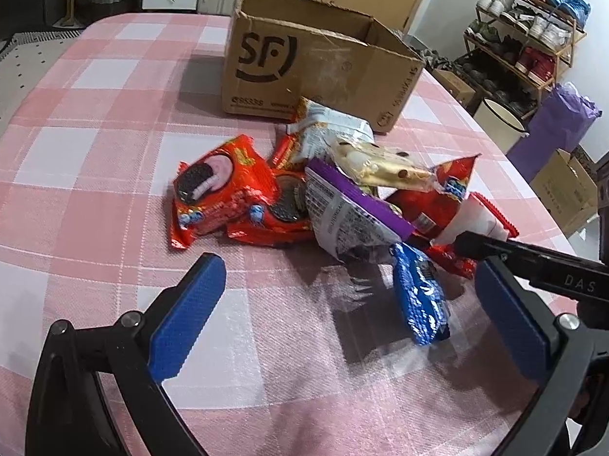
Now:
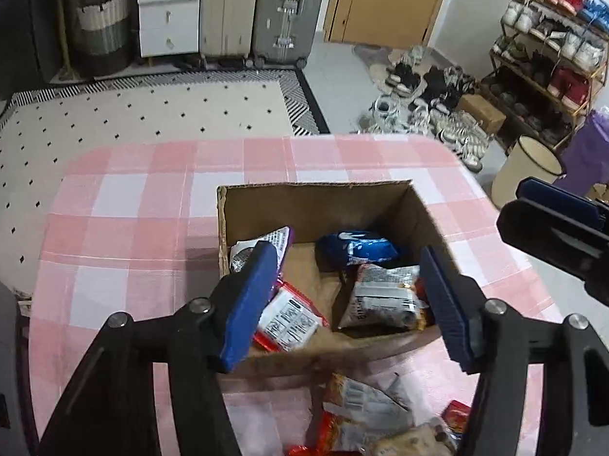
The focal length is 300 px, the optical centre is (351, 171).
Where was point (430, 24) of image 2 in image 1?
[412, 13]
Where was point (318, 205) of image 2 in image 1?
[303, 17]
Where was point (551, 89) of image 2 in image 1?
[519, 66]
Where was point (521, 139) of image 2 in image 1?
[487, 101]
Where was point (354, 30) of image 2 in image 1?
hidden
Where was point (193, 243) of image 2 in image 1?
[200, 51]
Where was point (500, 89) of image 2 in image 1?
[471, 67]
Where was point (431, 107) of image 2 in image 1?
hidden
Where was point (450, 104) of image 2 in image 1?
hidden
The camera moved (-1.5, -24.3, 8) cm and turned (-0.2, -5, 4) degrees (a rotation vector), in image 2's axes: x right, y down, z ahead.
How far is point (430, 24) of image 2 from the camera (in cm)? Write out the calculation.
Same point in image 1: (412, 13)
Lens distortion: too large to triangulate
Estimated depth ≈ 236.8 cm
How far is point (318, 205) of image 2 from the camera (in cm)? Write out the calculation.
Same point in image 1: (303, 17)
Lens distortion: too large to triangulate
Estimated depth ≈ 29.3 cm
